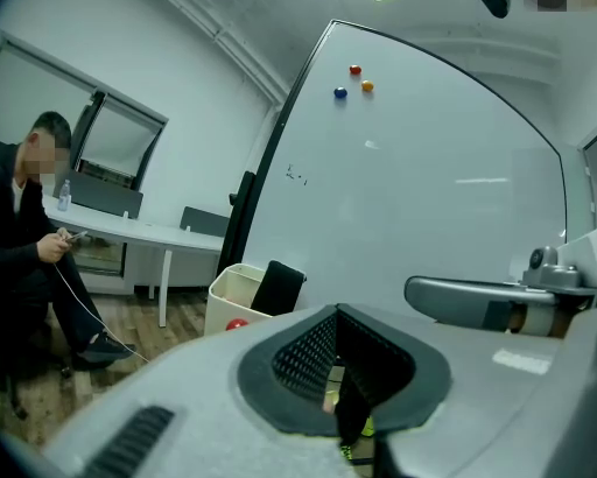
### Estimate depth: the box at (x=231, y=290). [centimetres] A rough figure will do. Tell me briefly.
Roughly 28 centimetres from the viewpoint.

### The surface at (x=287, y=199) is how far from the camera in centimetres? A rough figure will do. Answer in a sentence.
That's 32 centimetres.

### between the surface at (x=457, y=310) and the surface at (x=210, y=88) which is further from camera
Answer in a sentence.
That would be the surface at (x=210, y=88).

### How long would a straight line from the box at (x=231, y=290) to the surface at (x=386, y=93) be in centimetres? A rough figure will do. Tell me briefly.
Straight line: 52 centimetres.

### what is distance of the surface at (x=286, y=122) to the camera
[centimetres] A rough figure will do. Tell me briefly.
Approximately 32 centimetres.

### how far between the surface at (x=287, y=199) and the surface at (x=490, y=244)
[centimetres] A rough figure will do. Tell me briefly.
Straight line: 49 centimetres.

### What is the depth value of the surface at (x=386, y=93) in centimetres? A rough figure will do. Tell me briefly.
29 centimetres from the camera.

